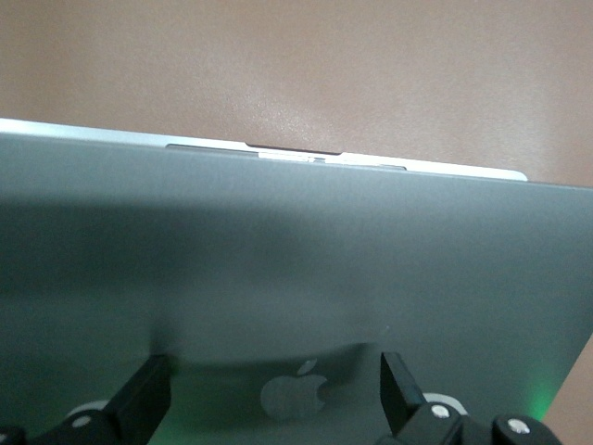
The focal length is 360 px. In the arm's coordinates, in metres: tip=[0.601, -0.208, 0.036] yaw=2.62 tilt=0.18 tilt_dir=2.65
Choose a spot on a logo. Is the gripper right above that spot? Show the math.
Logo: at (274, 398)
Where the gripper would land: (276, 362)
Gap right in the image: about -0.002 m
Gap up in the image: about -0.013 m
Image right, in the arm's axes = (cos(yaw), sin(yaw)) = (cos(2.62), sin(2.62)) = (-0.867, 0.498)
Image up, in the arm's axes = (-sin(yaw), cos(yaw)) = (-0.498, -0.867)
Move = gap right * image right + gap up * image up = -0.002 * (-0.867, 0.498) + (-0.013) * (-0.498, -0.867) = (0.008, 0.010) m
Goal = tip + move = (0.601, -0.208) + (0.008, 0.010) = (0.609, -0.198) m
Distance to move = sqrt(0.008^2 + 0.010^2) = 0.013 m
Lined up (within 0.02 m)? 0.013 < 0.02, so yes
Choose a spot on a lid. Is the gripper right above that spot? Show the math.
Lid: at (297, 260)
Where the gripper would land: (276, 362)
Gap right in the image: about 0.006 m
Gap up in the image: about 0.052 m
Image right, in the arm's axes = (cos(yaw), sin(yaw)) = (cos(2.62), sin(2.62)) = (-0.867, 0.498)
Image up, in the arm's axes = (-sin(yaw), cos(yaw)) = (-0.498, -0.867)
Move = gap right * image right + gap up * image up = 0.006 * (-0.867, 0.498) + 0.052 * (-0.498, -0.867) = (-0.031, -0.042) m
Goal = tip + move = (0.601, -0.208) + (-0.031, -0.042) = (0.570, -0.250) m
Distance to move = sqrt((-0.031)^2 + (-0.042)^2) = 0.052 m
Lined up (within 0.02 m)? 0.052 >= 0.02, so no
